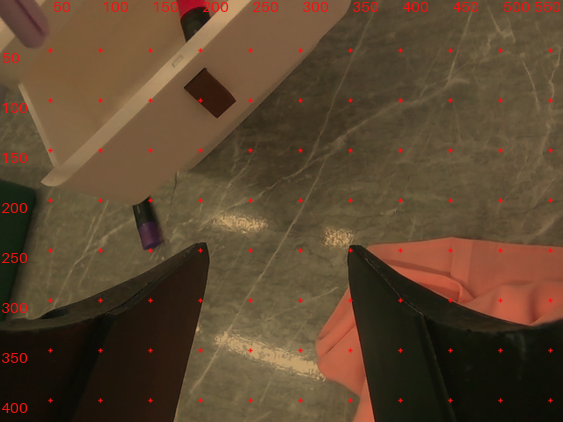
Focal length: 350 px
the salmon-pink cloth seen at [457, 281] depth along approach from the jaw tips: 7.5 centimetres
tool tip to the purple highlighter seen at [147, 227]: 37.8 centimetres
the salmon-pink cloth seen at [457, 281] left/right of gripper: right
